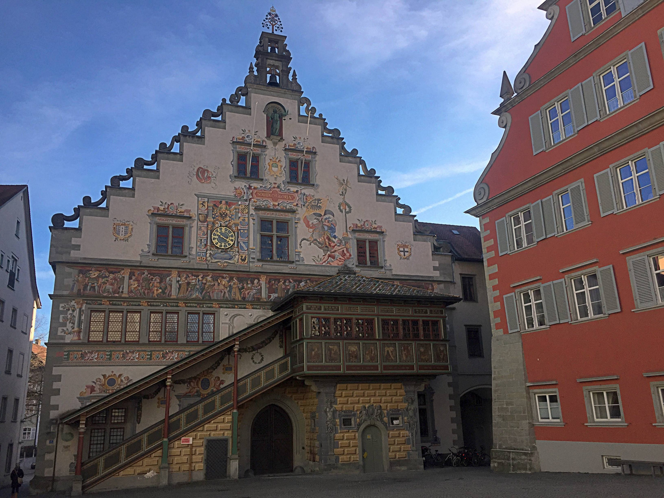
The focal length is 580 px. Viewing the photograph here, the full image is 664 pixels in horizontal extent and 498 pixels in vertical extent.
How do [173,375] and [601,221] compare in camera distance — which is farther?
[173,375]

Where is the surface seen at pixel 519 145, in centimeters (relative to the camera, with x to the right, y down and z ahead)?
(648, -359, 1984)

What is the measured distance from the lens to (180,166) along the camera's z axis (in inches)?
934

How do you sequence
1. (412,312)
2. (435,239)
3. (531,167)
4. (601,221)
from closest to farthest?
(601,221)
(531,167)
(412,312)
(435,239)

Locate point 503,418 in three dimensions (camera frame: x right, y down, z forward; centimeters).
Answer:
(566, 562, 1902)

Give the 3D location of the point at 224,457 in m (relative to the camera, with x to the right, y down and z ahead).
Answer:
(-3.75, 7.27, 20.05)

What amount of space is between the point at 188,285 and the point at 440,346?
1018cm

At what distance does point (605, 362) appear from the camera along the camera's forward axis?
51.8 feet

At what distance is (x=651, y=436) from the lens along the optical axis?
1431 centimetres

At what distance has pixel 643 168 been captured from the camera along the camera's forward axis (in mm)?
15195

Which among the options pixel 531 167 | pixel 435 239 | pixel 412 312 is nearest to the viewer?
pixel 531 167

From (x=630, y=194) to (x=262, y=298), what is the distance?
1382cm

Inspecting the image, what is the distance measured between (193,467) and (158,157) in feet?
39.6

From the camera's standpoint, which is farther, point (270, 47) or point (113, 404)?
point (270, 47)

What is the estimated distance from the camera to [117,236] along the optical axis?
72.7ft

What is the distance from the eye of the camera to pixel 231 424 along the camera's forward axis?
66.4 ft

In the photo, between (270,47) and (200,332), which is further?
(270,47)

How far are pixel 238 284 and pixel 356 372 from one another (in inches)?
232

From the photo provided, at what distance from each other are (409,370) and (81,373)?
1198 centimetres

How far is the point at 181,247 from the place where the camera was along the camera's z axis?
74.9ft

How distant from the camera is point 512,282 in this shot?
766 inches

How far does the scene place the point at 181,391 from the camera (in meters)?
21.2

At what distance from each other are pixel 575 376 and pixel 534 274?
11.3ft
